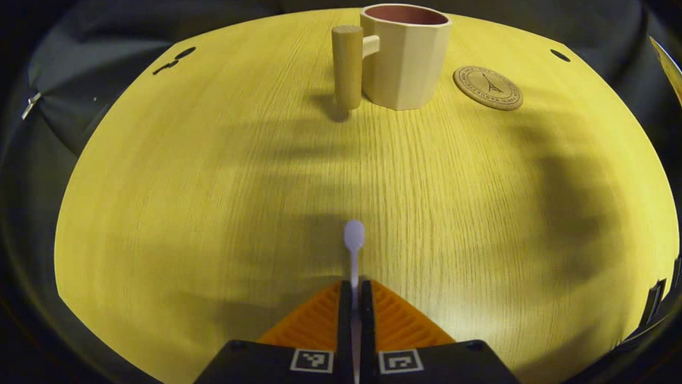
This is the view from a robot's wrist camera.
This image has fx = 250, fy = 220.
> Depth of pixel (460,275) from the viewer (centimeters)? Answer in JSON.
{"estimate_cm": 14.0}
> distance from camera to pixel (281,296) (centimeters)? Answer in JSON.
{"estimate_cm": 14.6}
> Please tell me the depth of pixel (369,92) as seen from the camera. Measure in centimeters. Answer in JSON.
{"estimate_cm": 20.9}
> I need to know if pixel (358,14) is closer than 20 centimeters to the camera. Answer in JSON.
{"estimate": false}
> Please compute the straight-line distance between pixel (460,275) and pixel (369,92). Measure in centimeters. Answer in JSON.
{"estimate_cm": 19.3}
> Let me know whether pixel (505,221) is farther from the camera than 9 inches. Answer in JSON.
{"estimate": false}
